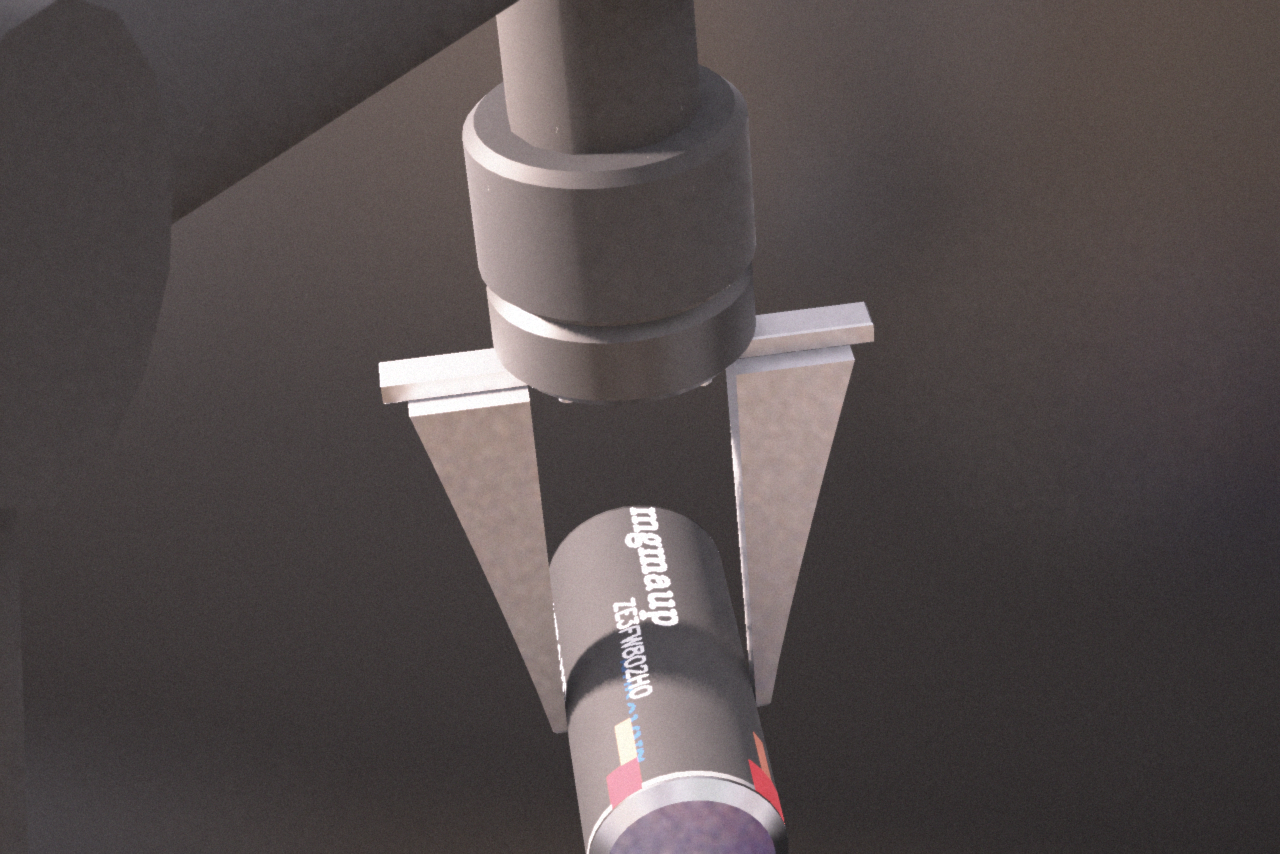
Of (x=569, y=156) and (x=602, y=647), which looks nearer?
(x=569, y=156)

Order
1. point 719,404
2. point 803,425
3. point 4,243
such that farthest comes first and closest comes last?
1. point 719,404
2. point 803,425
3. point 4,243

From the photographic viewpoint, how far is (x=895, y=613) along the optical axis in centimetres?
100.5

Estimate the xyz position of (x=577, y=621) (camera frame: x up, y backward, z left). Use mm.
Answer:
(-55, -799, 18)

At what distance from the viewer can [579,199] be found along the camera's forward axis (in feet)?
2.178

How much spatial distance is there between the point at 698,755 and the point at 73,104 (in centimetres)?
42.4

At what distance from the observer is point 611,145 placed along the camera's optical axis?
0.668 metres

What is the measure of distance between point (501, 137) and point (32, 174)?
0.357 meters

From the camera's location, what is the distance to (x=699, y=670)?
2.510 ft

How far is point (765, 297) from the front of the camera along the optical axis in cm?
96.2

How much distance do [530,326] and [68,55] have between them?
0.365 metres

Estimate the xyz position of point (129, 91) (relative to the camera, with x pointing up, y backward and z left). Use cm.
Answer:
(4.2, -34.9, 6.3)

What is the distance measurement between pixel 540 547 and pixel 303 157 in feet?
0.915

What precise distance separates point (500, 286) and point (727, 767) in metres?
0.141

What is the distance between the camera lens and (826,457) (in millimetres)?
739

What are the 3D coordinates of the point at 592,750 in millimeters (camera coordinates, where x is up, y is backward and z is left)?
(-86, -753, 13)

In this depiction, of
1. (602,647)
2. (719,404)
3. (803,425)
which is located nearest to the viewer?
(803,425)

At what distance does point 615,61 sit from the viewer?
65.7cm

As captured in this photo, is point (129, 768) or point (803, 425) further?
point (129, 768)

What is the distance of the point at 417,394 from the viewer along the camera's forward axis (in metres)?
0.720

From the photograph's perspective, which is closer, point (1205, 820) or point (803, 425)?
point (803, 425)

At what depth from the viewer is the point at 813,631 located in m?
1.016

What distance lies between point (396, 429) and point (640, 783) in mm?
316
